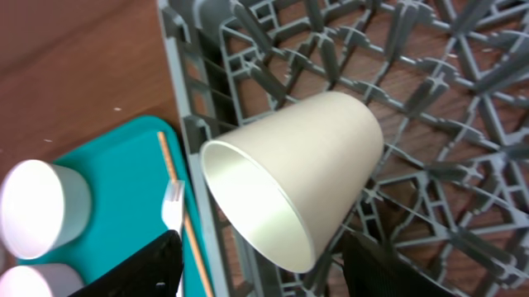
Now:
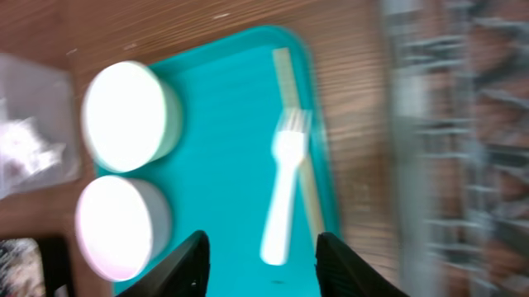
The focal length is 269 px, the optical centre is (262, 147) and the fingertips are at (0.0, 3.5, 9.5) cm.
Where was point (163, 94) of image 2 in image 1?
[62, 185]
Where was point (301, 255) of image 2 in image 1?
out of view
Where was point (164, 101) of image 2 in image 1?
[62, 191]
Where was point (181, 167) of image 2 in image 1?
[93, 244]
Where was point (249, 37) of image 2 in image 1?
[135, 126]
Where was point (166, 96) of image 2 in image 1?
[65, 186]
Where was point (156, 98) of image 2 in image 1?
[56, 189]
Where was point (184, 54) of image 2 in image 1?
[89, 144]
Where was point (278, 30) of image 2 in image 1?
[154, 118]
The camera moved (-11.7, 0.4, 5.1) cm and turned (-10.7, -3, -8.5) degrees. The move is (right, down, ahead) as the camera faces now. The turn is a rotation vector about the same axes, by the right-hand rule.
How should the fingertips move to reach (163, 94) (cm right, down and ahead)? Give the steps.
In image 1: (62, 185)
Lens distortion: small
Corrected for the turn = (62, 185) rotated by (10.7, 3, 8.5) degrees = (83, 106)
Disparity in x = 83 − 163 = -80 px
Pixels from centre = 83 − 262 = -179 px
Depth = (focal length × move right − pixels from centre × move ahead) ÷ disparity = (269 × (-11.7) − (-179) × 5.1) ÷ (-80) = (-3147.3 − (-912.9)) ÷ (-80) = -2234.4 ÷ (-80) = 27.9 cm
Right of the camera = (x − centre x) × depth ÷ focal length = (163 − 262) × 27.9 ÷ 269 = -10.3 cm
Down from the camera = (y − centre y) × depth ÷ focal length = (94 − 147) × 27.9 ÷ 269 = -5.5 cm
Offset = (right, down, depth) − fingertips = (-10.3, -5.5, 27.9) − (0.0, 3.5, 9.5) = (-10.3, -9.0, 18.4) cm
Between the fingers? no
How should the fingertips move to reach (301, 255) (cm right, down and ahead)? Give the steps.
In image 1: out of view, so can't triangulate
Depth by eye ≈ 26.8 cm
Right of the camera = (x − centre x) × depth ÷ focal length = (301 − 262) × 26.8 ÷ 269 = 3.9 cm
Down from the camera = (y − centre y) × depth ÷ focal length = (255 − 147) × 26.8 ÷ 269 = 10.8 cm
Offset = (right, down, depth) − fingertips = (3.9, 10.8, 26.8) − (0.0, 3.5, 9.5) = (3.9, 7.3, 17.3) cm
Between the fingers? no
